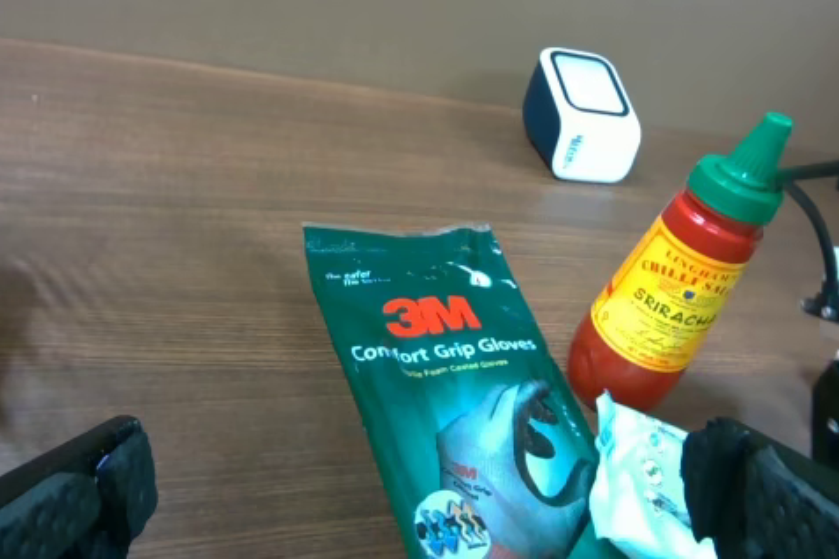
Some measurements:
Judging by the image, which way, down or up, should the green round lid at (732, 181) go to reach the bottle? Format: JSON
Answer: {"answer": "down"}
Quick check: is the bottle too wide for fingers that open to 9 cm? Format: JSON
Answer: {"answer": false}
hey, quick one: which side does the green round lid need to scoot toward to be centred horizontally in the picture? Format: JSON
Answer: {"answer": "left"}
